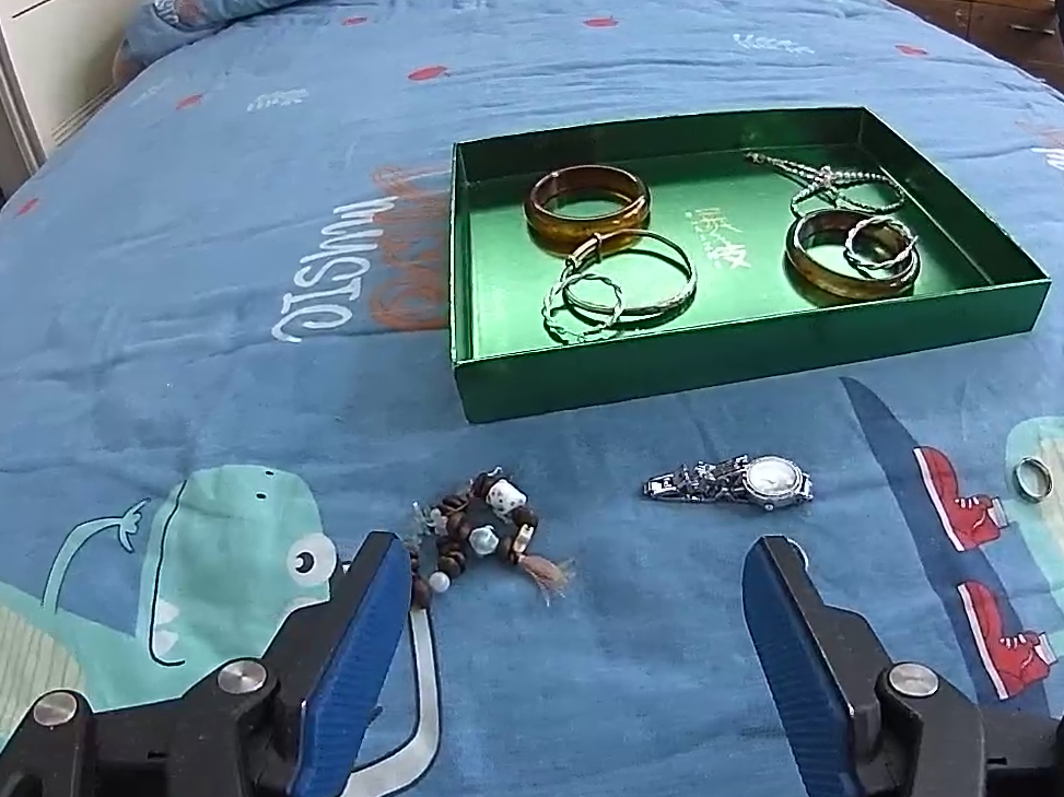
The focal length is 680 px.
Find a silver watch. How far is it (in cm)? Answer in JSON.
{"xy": [735, 482], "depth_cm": 25.2}
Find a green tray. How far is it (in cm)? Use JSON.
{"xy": [735, 367], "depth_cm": 28.7}
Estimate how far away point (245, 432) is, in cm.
29.6
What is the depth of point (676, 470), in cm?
26.4
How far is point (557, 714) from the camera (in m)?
0.202
